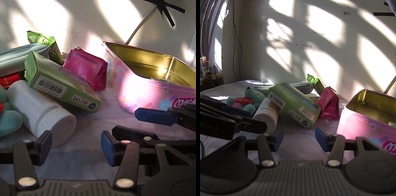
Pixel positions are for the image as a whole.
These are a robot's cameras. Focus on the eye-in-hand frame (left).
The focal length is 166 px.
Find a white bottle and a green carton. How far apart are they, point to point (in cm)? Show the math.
White bottle: at (41, 110), depth ≈ 19.4 cm
Green carton: at (58, 82), depth ≈ 22.5 cm
Difference in the image plane ≈ 4.0 cm
Depth difference = 22.5 − 19.4 = 3.1 cm
Total distance = √(difference in the image plane² + depth difference²) = √(4.0² + 3.1²) = 5.1 cm
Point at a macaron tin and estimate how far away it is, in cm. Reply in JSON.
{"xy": [164, 95], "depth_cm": 27.9}
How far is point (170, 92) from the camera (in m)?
0.276
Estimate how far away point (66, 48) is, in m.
0.515
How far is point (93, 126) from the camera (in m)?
0.254
